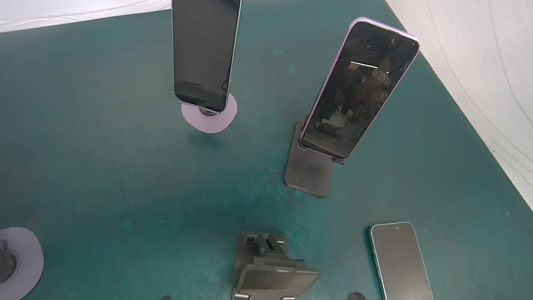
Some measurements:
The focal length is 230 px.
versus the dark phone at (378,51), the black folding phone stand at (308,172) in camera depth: farther
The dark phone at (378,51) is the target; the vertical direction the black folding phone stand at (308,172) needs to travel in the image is up.
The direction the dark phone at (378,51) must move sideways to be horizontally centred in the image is left.
